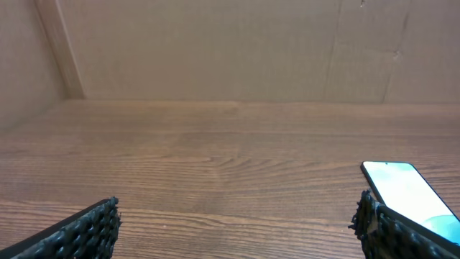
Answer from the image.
How far should the end effector advance along its axis to be level with the phone (cm)? A rough figure will do.
18 cm
What's the sideways correction so the jaws line up with the phone (cm)? A rough figure will do.
24 cm to the right
